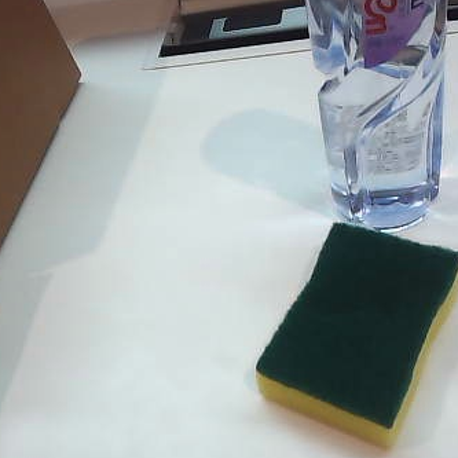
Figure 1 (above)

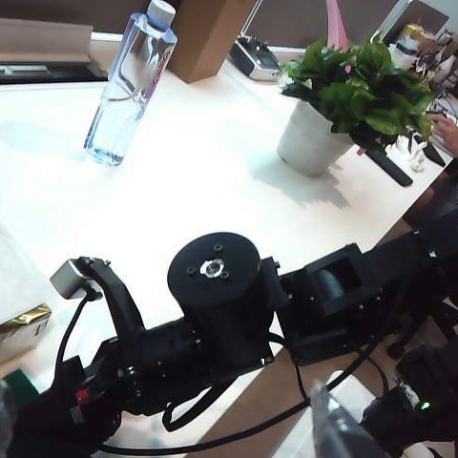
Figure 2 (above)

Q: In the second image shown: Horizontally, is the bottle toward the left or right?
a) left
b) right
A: a
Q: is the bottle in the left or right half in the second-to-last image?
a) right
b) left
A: a
